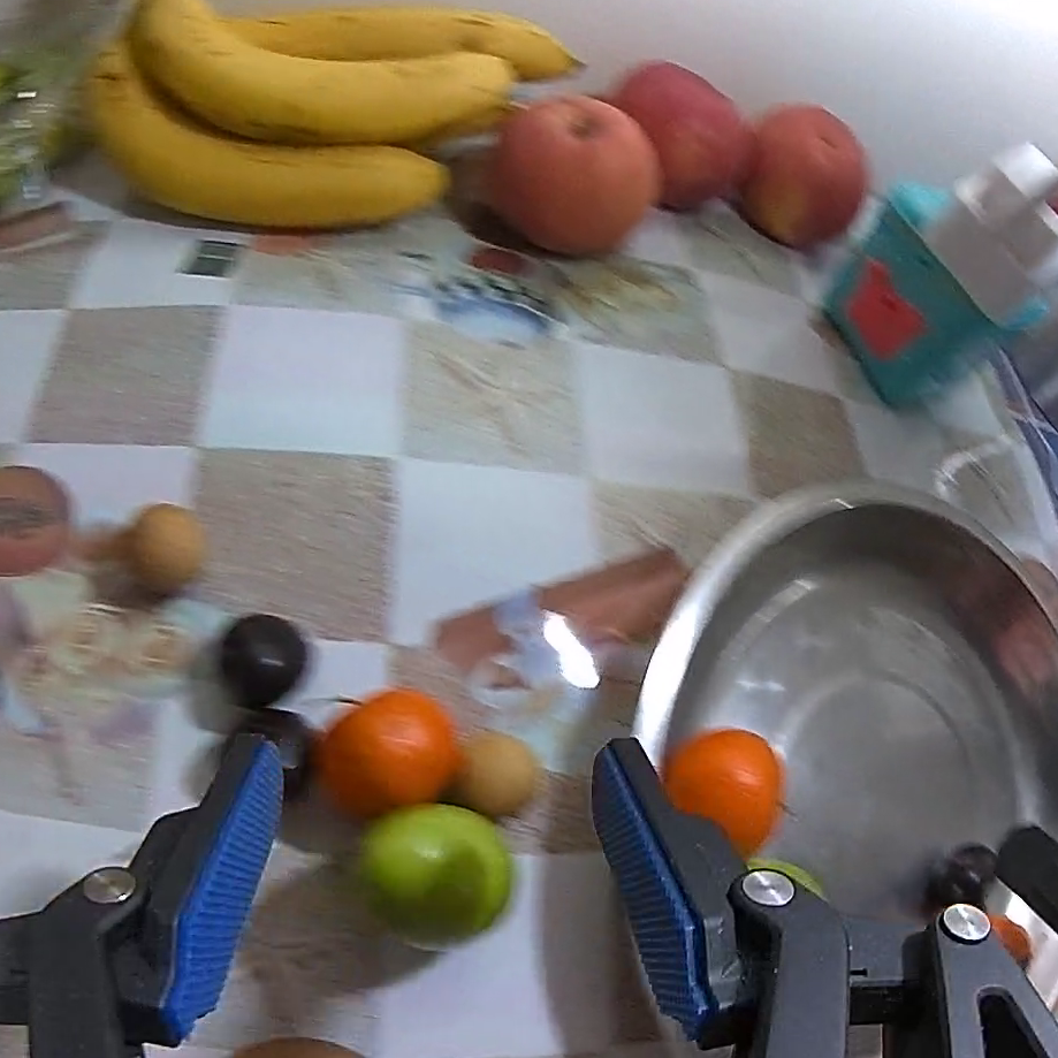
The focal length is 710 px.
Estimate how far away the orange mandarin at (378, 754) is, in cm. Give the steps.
True span ~ 3.6 cm
Edges: (318, 772), (457, 732)
Span in pixels = sqrt((457 - 318)**2 + (772 - 732)**2) = 145 px
Depth = focal length * true span / span in pixels = 710 * 3.6 / 145 = 17.6 cm
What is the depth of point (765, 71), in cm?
30.6
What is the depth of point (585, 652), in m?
0.214
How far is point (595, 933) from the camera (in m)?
0.182
